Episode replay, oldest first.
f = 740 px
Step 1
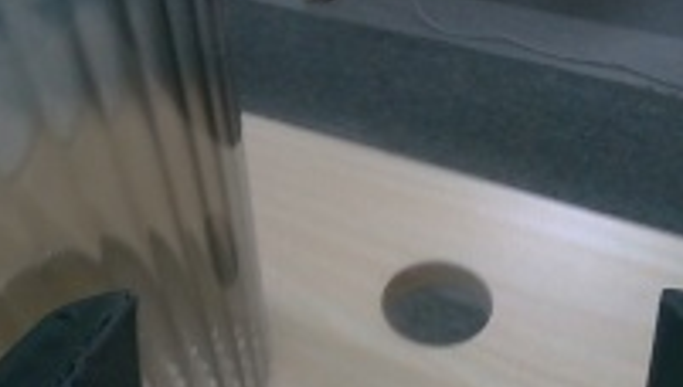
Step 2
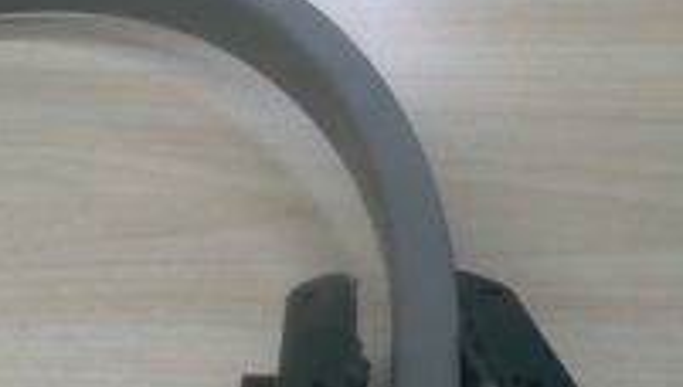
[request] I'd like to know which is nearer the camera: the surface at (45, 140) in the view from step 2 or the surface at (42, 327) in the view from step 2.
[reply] The surface at (42, 327) in the view from step 2
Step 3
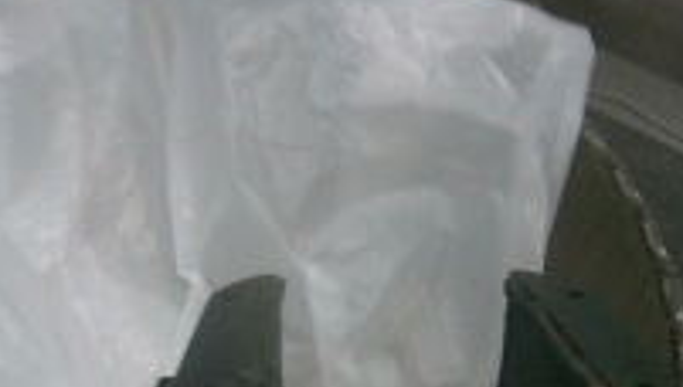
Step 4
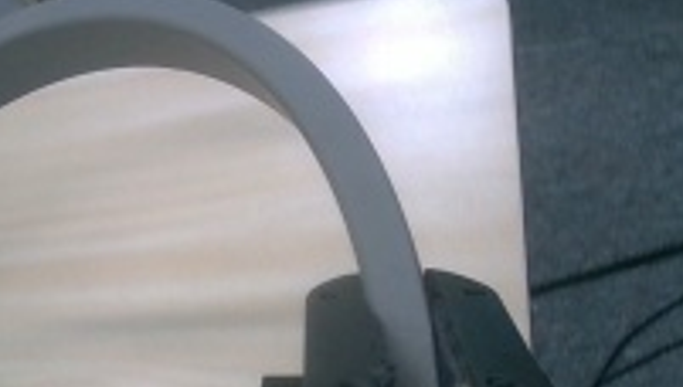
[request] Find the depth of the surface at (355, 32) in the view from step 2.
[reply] Around 16.5 cm
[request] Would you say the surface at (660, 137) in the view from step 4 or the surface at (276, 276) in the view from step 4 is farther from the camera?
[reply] The surface at (660, 137) in the view from step 4
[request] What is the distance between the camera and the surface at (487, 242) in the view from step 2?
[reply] Around 12.8 cm
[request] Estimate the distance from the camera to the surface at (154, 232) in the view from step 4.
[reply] Around 26.1 cm
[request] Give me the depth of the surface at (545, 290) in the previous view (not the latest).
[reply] Around 9.7 cm
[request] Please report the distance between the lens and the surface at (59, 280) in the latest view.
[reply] Around 25.9 cm
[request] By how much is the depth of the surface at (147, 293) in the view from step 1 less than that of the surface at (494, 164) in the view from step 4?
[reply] 4.4 cm
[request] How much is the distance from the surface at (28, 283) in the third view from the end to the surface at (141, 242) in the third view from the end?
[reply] Around 2.1 cm
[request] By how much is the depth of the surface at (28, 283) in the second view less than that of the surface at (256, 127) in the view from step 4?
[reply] 15.0 cm
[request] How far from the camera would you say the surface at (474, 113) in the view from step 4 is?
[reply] Around 25.5 cm
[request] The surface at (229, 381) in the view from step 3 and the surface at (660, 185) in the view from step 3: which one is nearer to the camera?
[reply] The surface at (229, 381) in the view from step 3
